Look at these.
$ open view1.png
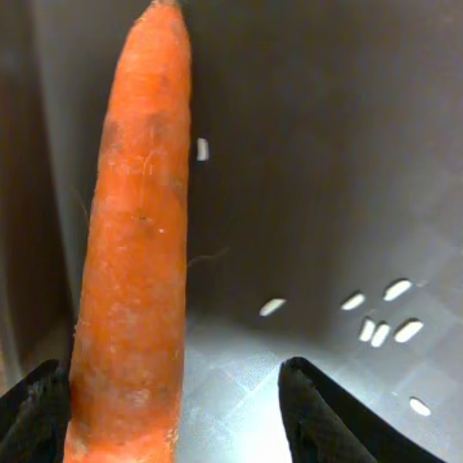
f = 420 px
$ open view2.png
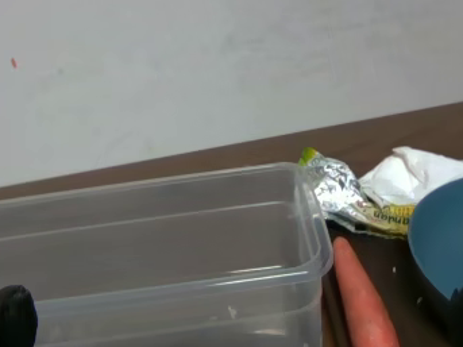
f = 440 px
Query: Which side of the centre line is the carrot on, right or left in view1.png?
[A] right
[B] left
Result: B
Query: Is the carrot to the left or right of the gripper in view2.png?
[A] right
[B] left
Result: A
